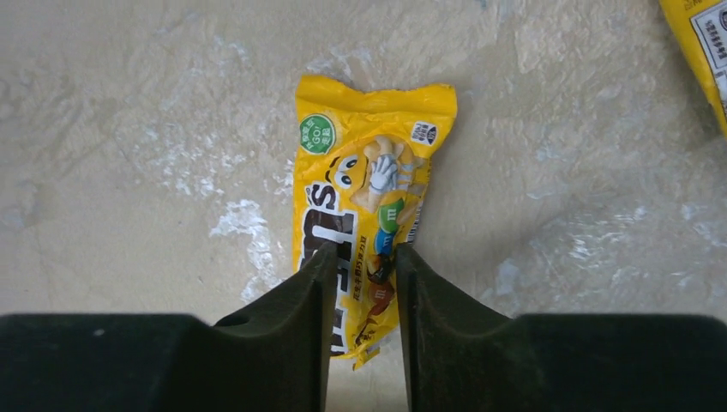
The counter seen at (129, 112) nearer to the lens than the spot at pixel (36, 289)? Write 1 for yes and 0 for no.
1
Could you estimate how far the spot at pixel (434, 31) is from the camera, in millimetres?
142 millimetres
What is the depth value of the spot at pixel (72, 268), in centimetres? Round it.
22 centimetres
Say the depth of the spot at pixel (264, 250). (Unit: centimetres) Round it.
18 centimetres
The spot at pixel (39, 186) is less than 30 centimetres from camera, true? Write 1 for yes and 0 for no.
1
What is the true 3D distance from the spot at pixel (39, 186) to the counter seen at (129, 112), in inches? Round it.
3 inches
